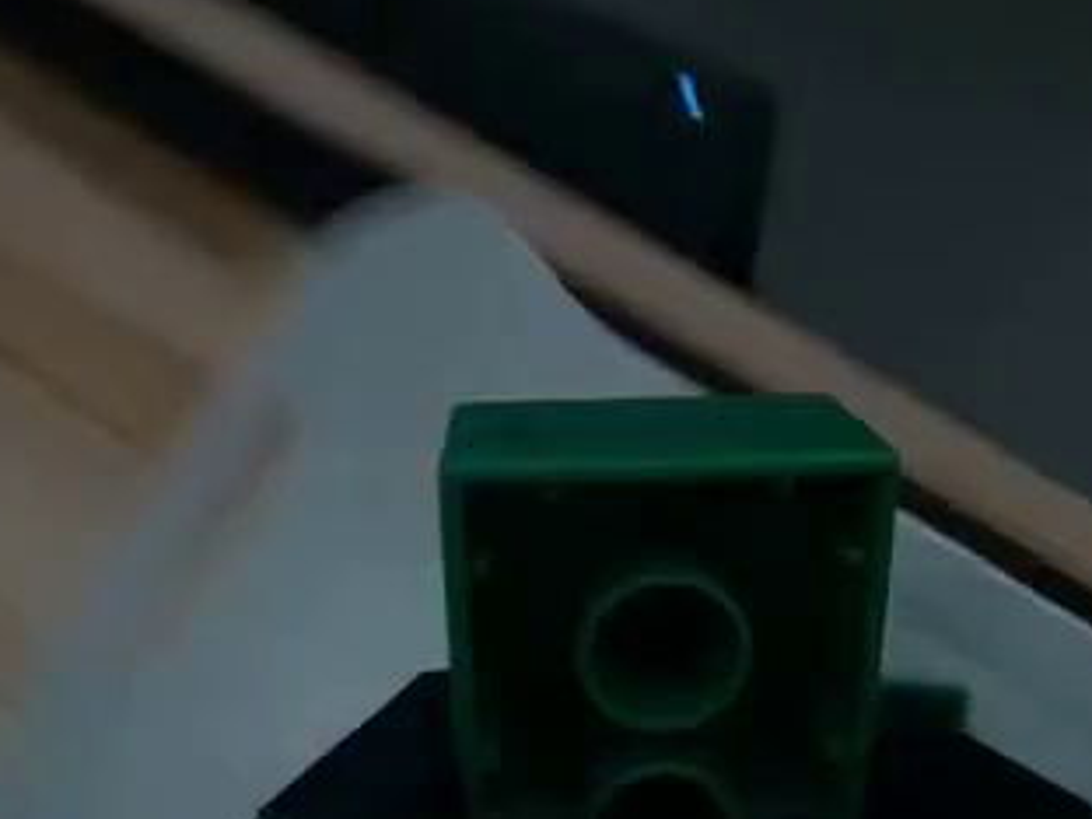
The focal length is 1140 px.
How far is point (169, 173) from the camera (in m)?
0.283
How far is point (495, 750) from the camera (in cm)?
8.6
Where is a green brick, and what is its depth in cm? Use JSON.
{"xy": [663, 523], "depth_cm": 8.1}
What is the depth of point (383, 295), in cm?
18.9
